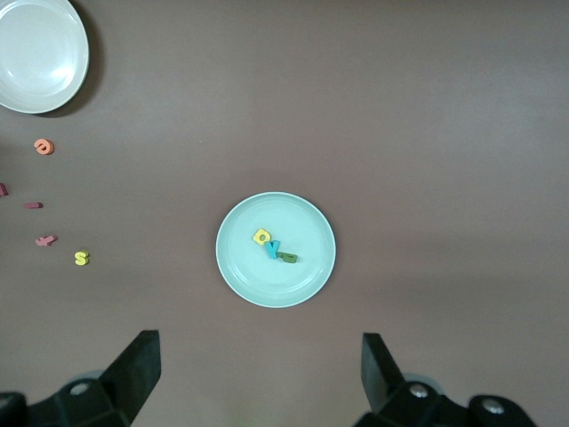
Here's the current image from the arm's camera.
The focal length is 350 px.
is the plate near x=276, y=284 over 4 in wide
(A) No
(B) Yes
B
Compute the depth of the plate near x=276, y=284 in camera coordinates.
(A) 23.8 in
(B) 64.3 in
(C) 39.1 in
A
